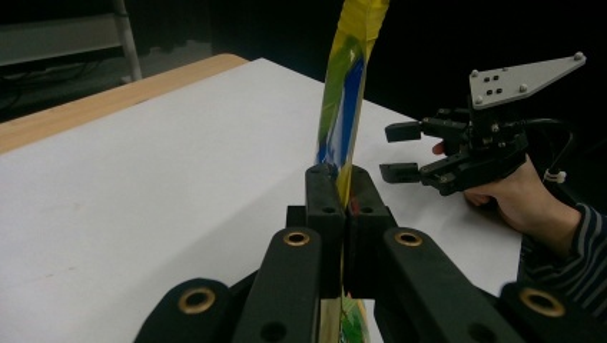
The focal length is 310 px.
Q: What's the z-distance of the spot at pixel 311,270 from the camera? Tell me briefly.
A: Roughly 2.4 inches from the viewpoint.
Q: What's the range from the camera to the spot at pixel 185,35? Tell me briefly.
A: Roughly 80.5 inches.
Q: Measured from the camera, is the spot at pixel 112,45 farther than the spot at pixel 245,37?
A: yes
Q: Give me the depth of the spot at pixel 287,322. Answer in a sentence.
A: The camera is 1.9 inches from the spot at pixel 287,322.
Q: What's farther from the viewpoint: the spot at pixel 205,267 or the spot at pixel 298,142? Answer in a sentence.
A: The spot at pixel 298,142 is the farther one.
Q: What distance is there between the spot at pixel 287,322 and the spot at pixel 298,142? Tell me briefly.
A: Around 14.6 inches, point to point.
Q: Now find how far the spot at pixel 245,37 is from the spot at pixel 205,267. Tell me briefly.
A: Looks like 42.2 inches.
